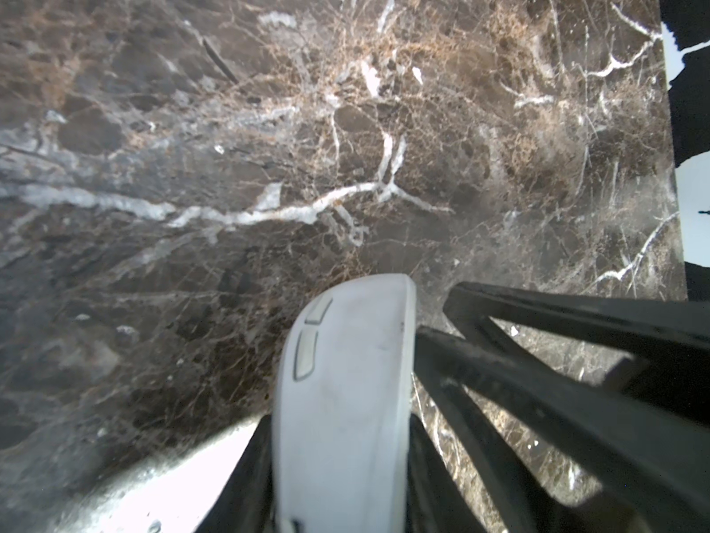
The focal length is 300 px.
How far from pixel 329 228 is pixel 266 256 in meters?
0.03

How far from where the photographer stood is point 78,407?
0.09 m

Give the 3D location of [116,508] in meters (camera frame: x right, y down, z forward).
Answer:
(-0.078, 0.074, 0.095)

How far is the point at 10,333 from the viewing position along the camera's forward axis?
0.08 meters

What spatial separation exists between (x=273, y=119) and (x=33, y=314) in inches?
3.82

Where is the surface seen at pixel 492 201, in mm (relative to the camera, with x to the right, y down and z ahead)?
(82, -36, 183)

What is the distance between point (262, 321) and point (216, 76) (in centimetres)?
8.7

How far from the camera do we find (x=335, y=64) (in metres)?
0.13

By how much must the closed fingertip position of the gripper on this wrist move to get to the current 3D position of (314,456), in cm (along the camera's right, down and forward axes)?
(-0.4, -0.9, -3.1)

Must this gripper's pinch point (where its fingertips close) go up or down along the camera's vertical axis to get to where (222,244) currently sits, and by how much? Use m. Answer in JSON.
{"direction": "up", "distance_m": 0.056}

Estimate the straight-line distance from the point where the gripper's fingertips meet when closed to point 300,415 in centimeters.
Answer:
3.2

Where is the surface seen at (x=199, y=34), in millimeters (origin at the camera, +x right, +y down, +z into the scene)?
(-55, -77, 101)

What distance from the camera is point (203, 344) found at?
0.11 m

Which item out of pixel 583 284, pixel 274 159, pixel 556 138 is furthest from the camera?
pixel 583 284

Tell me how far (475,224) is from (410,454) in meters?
0.13

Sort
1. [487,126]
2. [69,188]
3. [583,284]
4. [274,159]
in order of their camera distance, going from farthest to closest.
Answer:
[583,284]
[487,126]
[274,159]
[69,188]

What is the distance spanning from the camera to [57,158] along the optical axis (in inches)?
3.29

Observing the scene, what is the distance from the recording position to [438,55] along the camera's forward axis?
15.7cm

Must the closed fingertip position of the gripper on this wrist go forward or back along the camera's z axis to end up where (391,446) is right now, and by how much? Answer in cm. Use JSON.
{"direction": "back", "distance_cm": 3.0}

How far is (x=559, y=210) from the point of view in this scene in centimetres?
21.9

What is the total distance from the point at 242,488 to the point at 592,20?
346 mm

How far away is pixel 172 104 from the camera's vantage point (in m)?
0.10

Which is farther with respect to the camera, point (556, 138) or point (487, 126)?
point (556, 138)

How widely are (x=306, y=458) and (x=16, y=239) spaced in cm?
9.9

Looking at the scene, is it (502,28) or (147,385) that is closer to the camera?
(147,385)

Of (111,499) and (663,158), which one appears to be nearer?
(111,499)

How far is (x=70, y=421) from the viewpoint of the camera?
88 millimetres
